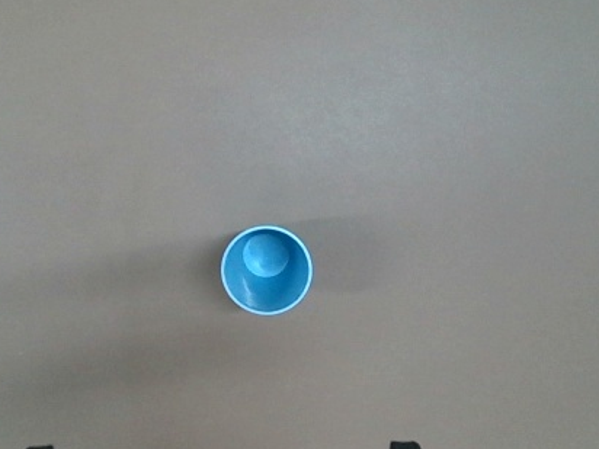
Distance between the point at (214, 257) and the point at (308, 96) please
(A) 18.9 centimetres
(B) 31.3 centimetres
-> A
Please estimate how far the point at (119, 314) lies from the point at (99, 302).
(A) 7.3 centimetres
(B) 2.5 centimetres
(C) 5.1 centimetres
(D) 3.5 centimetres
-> B
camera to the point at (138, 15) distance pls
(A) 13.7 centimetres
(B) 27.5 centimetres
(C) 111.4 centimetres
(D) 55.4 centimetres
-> D
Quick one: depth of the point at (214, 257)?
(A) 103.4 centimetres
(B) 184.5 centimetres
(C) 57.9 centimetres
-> C
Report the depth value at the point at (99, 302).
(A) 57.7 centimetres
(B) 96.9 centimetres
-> A
